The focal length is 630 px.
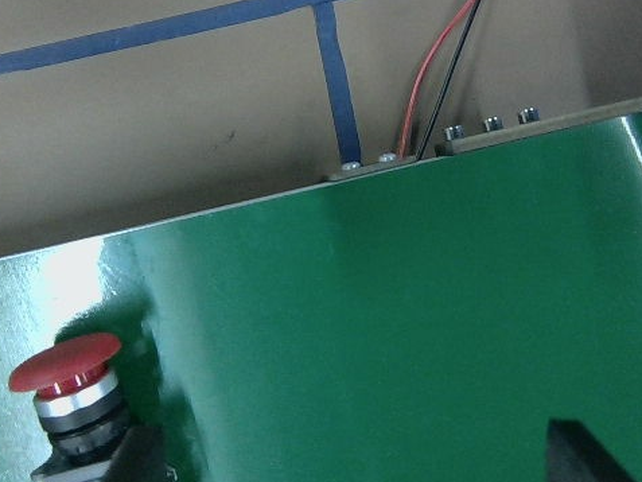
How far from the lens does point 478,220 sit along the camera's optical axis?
23.4 centimetres

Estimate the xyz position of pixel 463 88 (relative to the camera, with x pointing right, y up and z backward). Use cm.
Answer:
(6.8, 7.3, -29.8)

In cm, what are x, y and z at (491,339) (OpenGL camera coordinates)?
(6.4, -3.7, -23.9)

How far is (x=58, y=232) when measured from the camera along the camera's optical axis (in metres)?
0.307

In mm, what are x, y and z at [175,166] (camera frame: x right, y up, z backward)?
(-71, 37, -303)

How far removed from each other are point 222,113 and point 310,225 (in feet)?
0.319

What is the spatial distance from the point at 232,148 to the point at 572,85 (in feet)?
0.544

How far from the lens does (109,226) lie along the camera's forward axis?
306 mm

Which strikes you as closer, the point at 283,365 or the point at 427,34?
the point at 283,365

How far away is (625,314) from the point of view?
238mm

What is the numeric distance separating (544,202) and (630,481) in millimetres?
130

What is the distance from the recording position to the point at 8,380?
0.237 meters

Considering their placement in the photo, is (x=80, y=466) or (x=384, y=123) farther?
(x=384, y=123)

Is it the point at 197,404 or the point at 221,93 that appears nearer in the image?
the point at 197,404

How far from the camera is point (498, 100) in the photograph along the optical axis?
29.9cm

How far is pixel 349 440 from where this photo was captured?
0.799 feet

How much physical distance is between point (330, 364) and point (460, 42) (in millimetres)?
158

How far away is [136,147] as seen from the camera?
0.993ft

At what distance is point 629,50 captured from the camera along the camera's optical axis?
0.296 metres

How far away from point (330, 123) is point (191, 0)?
0.089m

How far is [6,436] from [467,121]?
242mm
